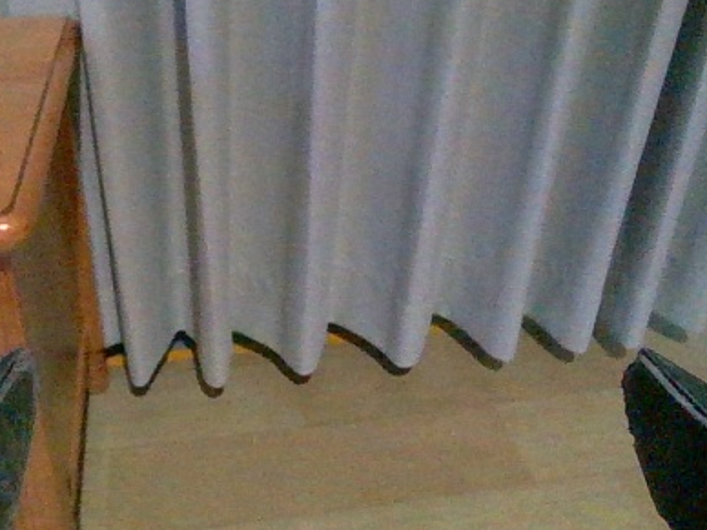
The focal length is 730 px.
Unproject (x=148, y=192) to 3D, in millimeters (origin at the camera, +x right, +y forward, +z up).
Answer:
(-239, 823, 85)

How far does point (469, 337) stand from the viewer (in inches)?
42.28

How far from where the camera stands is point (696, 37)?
844 millimetres

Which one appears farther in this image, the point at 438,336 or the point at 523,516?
the point at 438,336

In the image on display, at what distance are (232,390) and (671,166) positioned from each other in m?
0.619

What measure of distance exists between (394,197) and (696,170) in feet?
1.336

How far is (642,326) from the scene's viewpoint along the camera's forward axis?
1.088m

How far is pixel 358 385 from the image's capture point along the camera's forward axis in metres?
0.981

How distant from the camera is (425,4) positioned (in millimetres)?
763

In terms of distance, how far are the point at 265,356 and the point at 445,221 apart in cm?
31.2

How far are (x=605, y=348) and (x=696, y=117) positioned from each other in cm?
35.1

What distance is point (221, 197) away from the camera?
79.5 cm

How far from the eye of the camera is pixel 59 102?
53.9 centimetres

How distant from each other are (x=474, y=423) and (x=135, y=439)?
1.383ft

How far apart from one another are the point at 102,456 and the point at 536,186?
61.0 centimetres

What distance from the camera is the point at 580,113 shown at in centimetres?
89.0

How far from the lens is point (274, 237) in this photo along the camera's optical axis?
3.012ft

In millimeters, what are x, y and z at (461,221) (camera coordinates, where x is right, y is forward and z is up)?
(141, 980, 59)

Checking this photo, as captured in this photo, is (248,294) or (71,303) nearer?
(71,303)

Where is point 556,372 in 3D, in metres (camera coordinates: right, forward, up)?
(0.272, 1.034, -0.144)

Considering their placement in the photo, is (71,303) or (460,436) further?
(460,436)
